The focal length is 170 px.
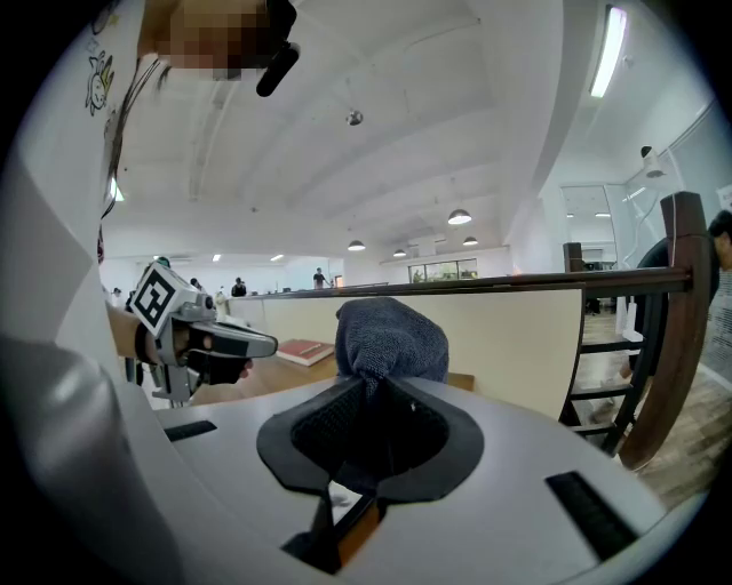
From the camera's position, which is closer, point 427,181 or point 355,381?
point 355,381

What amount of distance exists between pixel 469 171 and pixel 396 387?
14.584 feet

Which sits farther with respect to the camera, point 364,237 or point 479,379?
point 364,237

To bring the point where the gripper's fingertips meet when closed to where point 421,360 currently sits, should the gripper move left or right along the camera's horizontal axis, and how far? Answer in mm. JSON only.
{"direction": "right", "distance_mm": 38}

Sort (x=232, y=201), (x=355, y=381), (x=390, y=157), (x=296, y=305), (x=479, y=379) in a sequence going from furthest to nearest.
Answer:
(x=232, y=201) → (x=390, y=157) → (x=296, y=305) → (x=479, y=379) → (x=355, y=381)

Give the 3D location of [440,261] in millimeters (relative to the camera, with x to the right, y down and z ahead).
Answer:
(2263, -1066, 5708)

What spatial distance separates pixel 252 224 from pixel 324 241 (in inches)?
85.91

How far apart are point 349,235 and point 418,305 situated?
564.9cm

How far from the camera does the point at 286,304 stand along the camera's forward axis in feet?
3.39

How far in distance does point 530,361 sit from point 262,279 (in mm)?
5943

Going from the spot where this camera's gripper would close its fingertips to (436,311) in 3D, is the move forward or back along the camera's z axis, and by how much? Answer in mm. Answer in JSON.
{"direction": "forward", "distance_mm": 400}

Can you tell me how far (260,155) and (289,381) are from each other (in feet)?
12.57

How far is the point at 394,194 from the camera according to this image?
3.95 metres

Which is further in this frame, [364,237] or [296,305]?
[364,237]

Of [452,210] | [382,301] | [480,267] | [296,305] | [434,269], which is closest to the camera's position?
[382,301]

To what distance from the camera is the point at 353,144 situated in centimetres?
250.7

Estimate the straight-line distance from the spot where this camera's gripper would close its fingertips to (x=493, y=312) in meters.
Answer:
0.45

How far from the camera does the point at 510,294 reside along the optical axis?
15.04 inches

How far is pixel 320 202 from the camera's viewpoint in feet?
13.44

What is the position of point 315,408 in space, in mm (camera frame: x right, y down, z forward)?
(-25, 48, 61)

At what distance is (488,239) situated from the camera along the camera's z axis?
4765 mm

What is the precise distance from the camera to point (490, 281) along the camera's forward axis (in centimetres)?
44.1

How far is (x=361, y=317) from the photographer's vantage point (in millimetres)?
119

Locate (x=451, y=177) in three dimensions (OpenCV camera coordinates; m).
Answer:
(1.700, -2.576, 3.277)

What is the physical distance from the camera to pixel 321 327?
2.709ft

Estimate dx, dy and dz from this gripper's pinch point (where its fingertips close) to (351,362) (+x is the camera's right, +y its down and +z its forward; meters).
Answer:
(-0.008, -0.008, -0.002)

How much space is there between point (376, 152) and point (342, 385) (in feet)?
12.32
